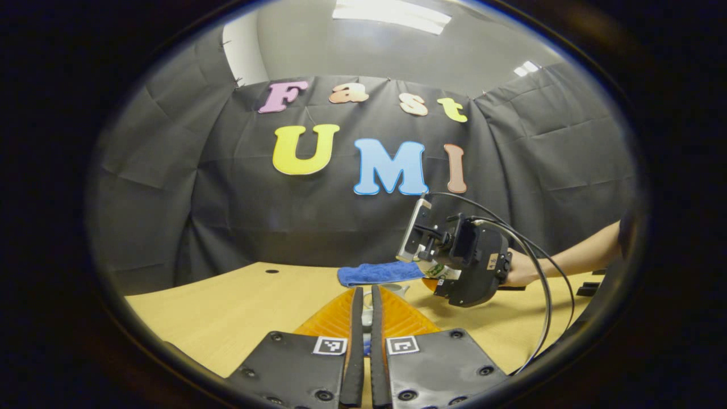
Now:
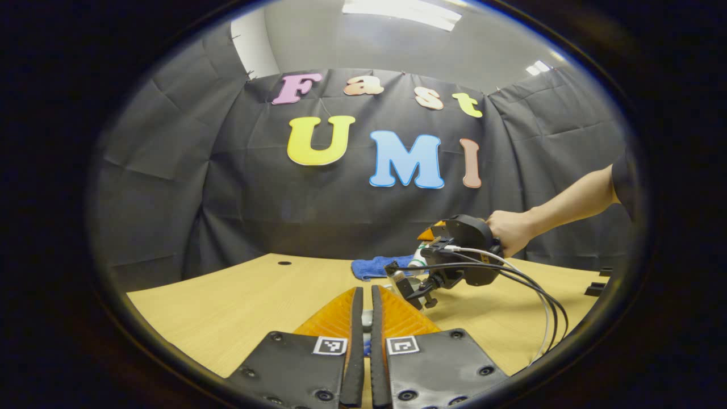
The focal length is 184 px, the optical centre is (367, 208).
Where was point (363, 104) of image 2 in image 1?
[348, 112]
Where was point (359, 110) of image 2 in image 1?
[343, 118]
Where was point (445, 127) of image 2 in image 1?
[429, 133]
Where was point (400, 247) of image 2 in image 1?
[384, 255]
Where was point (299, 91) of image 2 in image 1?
[285, 99]
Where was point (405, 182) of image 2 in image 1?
[389, 189]
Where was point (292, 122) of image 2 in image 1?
[277, 132]
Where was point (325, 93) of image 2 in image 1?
[311, 101]
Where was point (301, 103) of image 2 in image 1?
[287, 112]
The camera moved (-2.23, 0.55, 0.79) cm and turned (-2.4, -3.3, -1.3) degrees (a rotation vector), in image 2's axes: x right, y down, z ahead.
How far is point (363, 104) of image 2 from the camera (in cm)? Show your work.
Same point in image 1: (348, 112)
Lens distortion: too large to triangulate
Depth ≈ 87.7 cm
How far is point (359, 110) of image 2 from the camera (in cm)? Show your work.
Same point in image 1: (343, 118)
Lens distortion: too large to triangulate
Depth ≈ 87.3 cm
